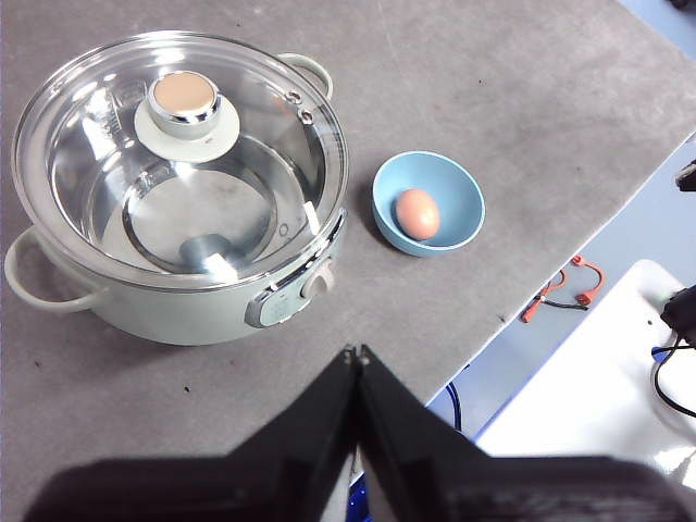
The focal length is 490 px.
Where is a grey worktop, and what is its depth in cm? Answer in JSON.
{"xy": [522, 131], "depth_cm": 64.1}
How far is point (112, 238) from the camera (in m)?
0.425
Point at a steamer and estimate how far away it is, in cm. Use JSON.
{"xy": [164, 306], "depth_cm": 34.2}
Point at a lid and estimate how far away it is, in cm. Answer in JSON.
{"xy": [179, 152], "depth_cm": 33.5}
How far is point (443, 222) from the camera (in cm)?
53.1
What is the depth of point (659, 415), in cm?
58.1
